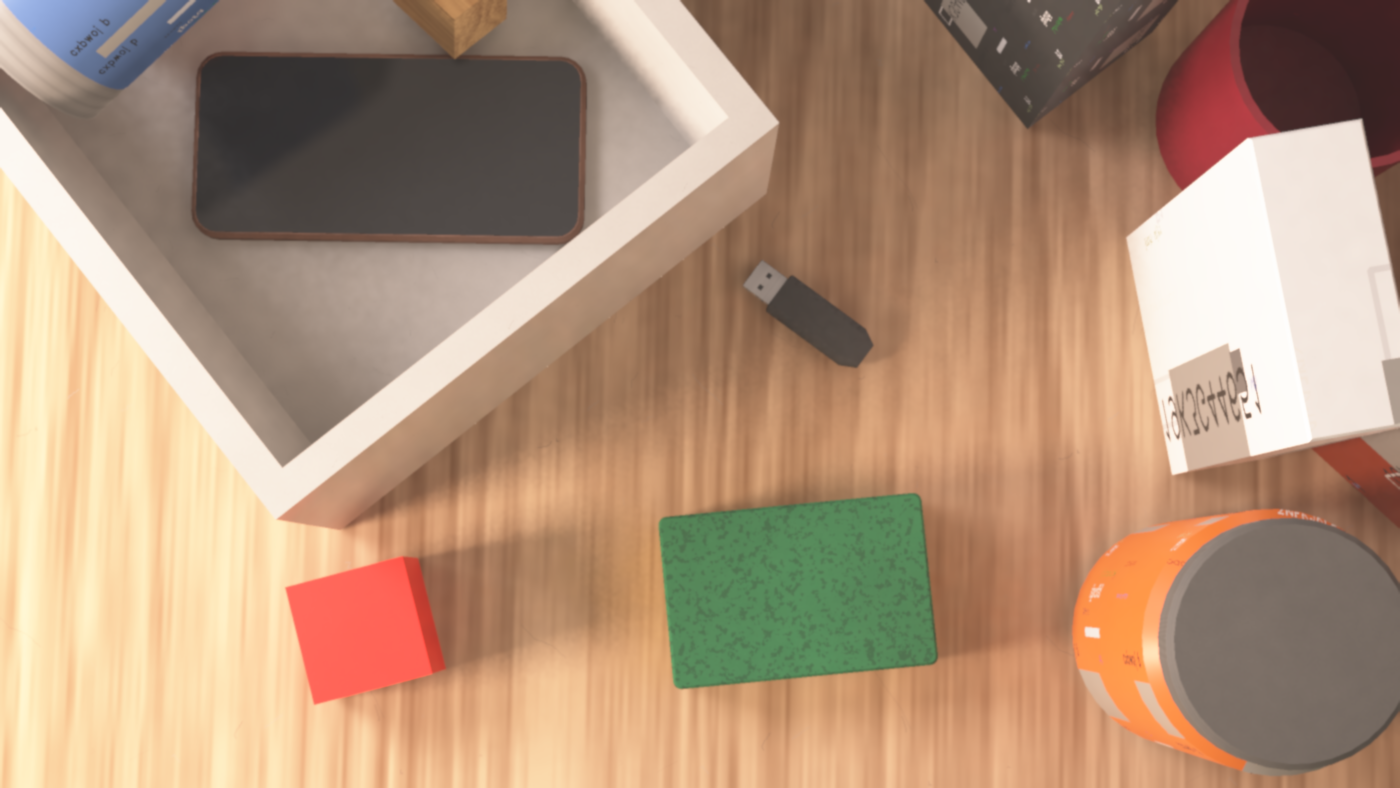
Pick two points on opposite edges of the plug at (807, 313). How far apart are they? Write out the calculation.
Physical size ≈ 5.1 cm
Opposite edges: (752, 273), (865, 356)
Size in the image = √((865 − 752)² + (356 − 273)²) = 140 px
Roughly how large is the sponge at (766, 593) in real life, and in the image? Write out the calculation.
Physical size ≈ 9.2 cm
Opposite edges: (666, 603), (929, 578)
Size in the image = √((929 − 666)² + (603 − 578)²) = 264 px
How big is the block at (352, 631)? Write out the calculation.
Physical size ≈ 4.7 cm
Opposite edges: (300, 645), (431, 611)
Size in the image = √((431 − 300)² + (645 − 611)²) = 135 px
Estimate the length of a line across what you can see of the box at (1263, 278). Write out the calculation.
Physical size ≈ 9.1 cm
Opposite edges: (1238, 146), (1297, 450)
Size in the image = √((1297 − 1238)² + (450 − 146)²) = 310 px
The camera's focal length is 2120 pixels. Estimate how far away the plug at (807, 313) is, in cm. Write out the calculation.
Distance = focal length × physical size ÷ size in the image = 2120 × 5.1 ÷ 140 = 77.2 cm
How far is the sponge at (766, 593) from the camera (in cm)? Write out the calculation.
Distance = focal length × physical size ÷ size in the image = 2120 × 9.2 ÷ 264 = 73.9 cm
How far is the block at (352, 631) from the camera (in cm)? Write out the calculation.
Distance = focal length × physical size ÷ size in the image = 2120 × 4.7 ÷ 135 = 73.8 cm
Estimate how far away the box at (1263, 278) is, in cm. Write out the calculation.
Distance = focal length × physical size ÷ size in the image = 2120 × 9.1 ÷ 310 = 62.2 cm
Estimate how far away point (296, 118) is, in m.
0.779
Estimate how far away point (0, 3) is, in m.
0.660
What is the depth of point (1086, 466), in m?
0.779
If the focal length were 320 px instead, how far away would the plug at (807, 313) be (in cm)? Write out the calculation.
Distance = focal length × physical size ÷ size in the image = 320 × 5.1 ÷ 140 = 11.7 cm
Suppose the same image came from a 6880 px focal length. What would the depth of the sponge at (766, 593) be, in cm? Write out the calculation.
Distance = focal length × physical size ÷ size in the image = 6880 × 9.2 ÷ 264 = 239.8 cm
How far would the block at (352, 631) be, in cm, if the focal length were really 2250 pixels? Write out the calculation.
Distance = focal length × physical size ÷ size in the image = 2250 × 4.7 ÷ 135 = 78.3 cm
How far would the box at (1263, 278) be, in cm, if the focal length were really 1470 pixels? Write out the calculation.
Distance = focal length × physical size ÷ size in the image = 1470 × 9.1 ÷ 310 = 43.2 cm
